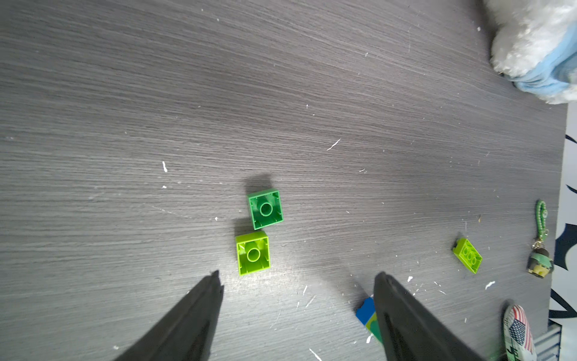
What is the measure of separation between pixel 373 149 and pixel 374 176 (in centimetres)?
3.5

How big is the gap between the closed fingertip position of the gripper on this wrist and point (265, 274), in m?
0.152

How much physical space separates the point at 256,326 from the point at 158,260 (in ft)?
0.421

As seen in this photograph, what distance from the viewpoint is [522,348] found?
0.393 m

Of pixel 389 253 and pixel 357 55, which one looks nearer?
pixel 357 55

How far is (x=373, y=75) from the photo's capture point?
0.275 m

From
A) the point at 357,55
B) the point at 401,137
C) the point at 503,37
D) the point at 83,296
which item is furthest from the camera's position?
the point at 503,37

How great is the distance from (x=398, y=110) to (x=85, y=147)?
1.170ft

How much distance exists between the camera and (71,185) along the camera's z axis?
0.547ft

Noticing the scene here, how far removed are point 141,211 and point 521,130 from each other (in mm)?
678

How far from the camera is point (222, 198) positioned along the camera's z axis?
0.211 m

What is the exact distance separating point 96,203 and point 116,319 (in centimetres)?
10.0

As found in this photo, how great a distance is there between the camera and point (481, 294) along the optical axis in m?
0.393

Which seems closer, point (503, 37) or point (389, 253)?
point (389, 253)

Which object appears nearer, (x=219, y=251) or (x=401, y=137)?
(x=219, y=251)

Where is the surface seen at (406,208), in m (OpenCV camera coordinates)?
(0.174, 0.051, 0.309)

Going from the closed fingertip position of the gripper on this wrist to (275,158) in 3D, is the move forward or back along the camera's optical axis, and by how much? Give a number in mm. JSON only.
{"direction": "forward", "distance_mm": 134}

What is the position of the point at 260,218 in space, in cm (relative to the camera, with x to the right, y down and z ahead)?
(-3.5, 4.4, 21.3)

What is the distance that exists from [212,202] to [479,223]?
47.5 centimetres

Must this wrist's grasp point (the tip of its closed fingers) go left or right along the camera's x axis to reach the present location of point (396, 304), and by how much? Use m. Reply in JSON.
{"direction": "right", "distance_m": 0.037}

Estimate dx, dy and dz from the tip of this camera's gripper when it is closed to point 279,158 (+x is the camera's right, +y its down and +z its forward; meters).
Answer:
(-0.015, -0.067, 0.136)

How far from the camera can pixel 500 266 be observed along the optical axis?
416mm

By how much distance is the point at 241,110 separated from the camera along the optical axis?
214mm

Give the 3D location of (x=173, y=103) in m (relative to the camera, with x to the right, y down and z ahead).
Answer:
(-0.114, -0.063, 0.191)

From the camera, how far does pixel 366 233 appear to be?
283 millimetres

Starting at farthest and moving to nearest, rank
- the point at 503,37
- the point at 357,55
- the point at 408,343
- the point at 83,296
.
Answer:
1. the point at 503,37
2. the point at 357,55
3. the point at 83,296
4. the point at 408,343

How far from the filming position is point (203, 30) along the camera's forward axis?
198mm
